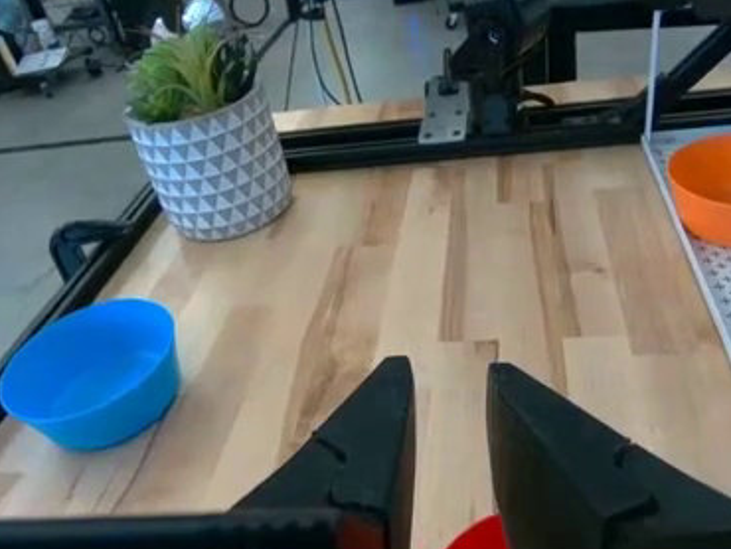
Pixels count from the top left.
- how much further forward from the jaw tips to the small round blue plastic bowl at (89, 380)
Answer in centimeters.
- 32.2 cm in the pointing direction.
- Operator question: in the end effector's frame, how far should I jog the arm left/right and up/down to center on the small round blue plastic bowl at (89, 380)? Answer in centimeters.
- It's 24.0 cm left and 17.9 cm down in the gripper's frame.
